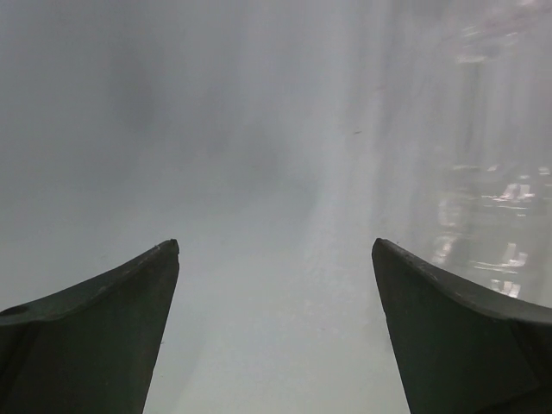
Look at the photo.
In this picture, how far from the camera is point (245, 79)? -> Approximately 17.6 cm
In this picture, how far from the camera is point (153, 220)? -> Approximately 18.4 cm
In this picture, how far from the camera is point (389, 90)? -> Approximately 18.7 cm
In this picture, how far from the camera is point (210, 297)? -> Approximately 19.7 cm
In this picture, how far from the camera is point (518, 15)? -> Approximately 18.8 cm
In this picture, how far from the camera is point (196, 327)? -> Approximately 19.9 cm
